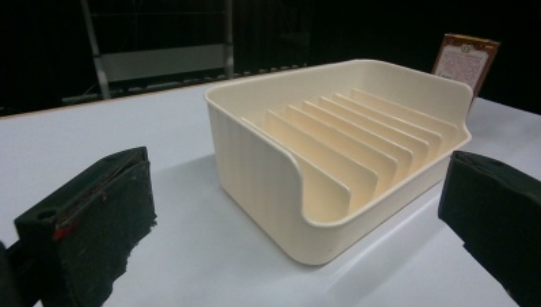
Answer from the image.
Estimate the camera's range to the point at (393, 125). Tell me briefly.

28.7 cm.

Estimate how far from the lens the tray at (334, 156) is. Tell me briefly.

22.6 cm or so.

Taking depth into account, what's the distance between the point at (72, 97) and the tray at (334, 156)? Tell me briefly.

168.0 cm or so.

Where along the depth axis is the point at (416, 223), counting from the camera? Tell me briefly.

25.3 cm from the camera.

